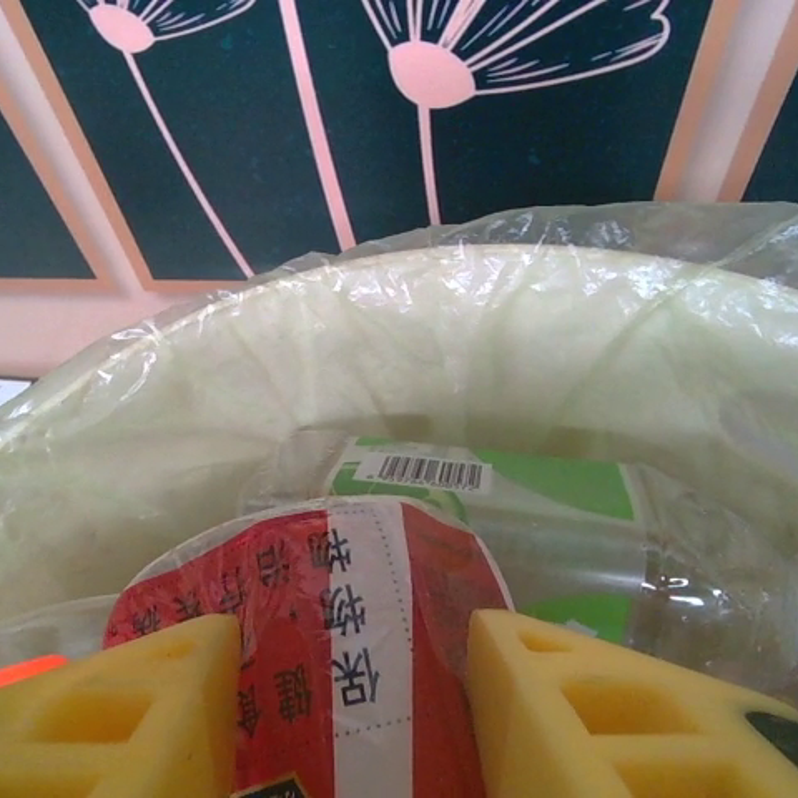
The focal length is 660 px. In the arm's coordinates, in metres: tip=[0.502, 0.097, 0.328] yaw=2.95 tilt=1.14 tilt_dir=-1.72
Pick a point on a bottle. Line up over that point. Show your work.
Bottle: pixel (610, 549)
Where the gripper would land: (356, 648)
Offset right in the image: about 0.054 m
Offset up in the image: about 0.037 m
Image right, in the arm's axes = (cos(yaw), sin(yaw)) = (cos(2.95), sin(2.95)) = (-0.982, 0.190)
Image up, in the arm's axes = (-sin(yaw), cos(yaw)) = (-0.190, -0.982)
Move = offset right * image right + offset up * image up = 0.054 * (-0.982, 0.190) + 0.037 * (-0.190, -0.982) = (-0.060, -0.026) m
New position = tip + move = (0.502, 0.097) + (-0.060, -0.026) = (0.442, 0.071) m
Distance to move = sqrt((-0.060)^2 + (-0.026)^2) = 0.065 m
Lined up before the move (within 0.02 m)? 0.065 >= 0.02, so no
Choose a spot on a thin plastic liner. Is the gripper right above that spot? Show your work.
Thin plastic liner: pixel (717, 369)
Where the gripper would land: (356, 648)
Offset right in the image: about 0.082 m
Offset up in the image: about 0.069 m
Image right, in the arm's axes = (cos(yaw), sin(yaw)) = (cos(2.95), sin(2.95)) = (-0.982, 0.190)
Image up, in the arm's axes = (-sin(yaw), cos(yaw)) = (-0.190, -0.982)
Move = offset right * image right + offset up * image up = 0.082 * (-0.982, 0.190) + 0.069 * (-0.190, -0.982) = (-0.094, -0.052) m
New position = tip + move = (0.502, 0.097) + (-0.094, -0.052) = (0.408, 0.045) m
Distance to move = sqrt((-0.094)^2 + (-0.052)^2) = 0.107 m
Lined up (within 0.02 m)? 0.107 >= 0.02, so no
